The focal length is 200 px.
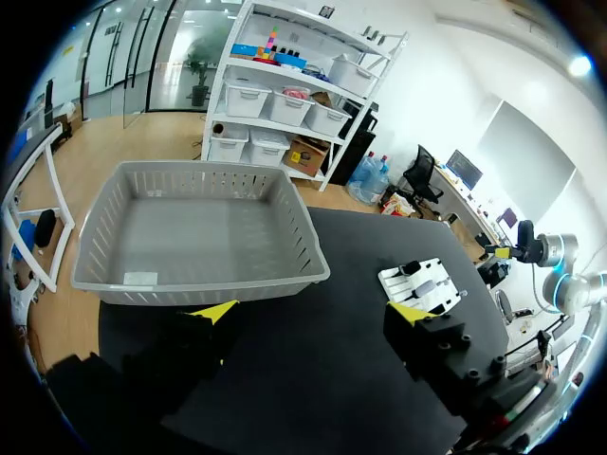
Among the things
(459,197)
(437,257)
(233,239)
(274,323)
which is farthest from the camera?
(459,197)

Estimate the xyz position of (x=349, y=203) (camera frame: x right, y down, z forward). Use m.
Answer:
(0.382, -0.292, 2.043)

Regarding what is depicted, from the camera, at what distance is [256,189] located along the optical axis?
39.0cm

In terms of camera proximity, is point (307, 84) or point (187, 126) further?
point (187, 126)

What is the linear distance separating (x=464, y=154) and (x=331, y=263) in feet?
10.587

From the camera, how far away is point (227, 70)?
115.2 cm

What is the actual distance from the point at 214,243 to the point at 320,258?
0.178m

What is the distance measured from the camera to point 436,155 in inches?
97.53

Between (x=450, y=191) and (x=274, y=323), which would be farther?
(x=450, y=191)

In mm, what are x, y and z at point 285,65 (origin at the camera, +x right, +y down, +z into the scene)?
(-187, -1113, 991)

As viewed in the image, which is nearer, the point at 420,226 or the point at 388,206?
the point at 420,226

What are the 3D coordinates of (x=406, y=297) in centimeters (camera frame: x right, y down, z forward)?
(20.0, 14.1, 37.8)

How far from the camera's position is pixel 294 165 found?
5.662 feet

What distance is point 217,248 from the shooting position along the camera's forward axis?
0.988 ft

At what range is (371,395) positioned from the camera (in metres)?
0.215

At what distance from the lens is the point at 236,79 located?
1148 millimetres

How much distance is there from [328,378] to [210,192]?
1.245 ft

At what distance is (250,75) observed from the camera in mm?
1245

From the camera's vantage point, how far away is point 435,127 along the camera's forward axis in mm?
2098

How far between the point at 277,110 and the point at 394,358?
1.485m

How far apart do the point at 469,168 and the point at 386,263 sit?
2650 millimetres

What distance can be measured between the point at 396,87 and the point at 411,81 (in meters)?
0.225

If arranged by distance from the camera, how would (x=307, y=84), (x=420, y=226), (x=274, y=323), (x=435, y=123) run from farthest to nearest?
(x=435, y=123)
(x=307, y=84)
(x=420, y=226)
(x=274, y=323)
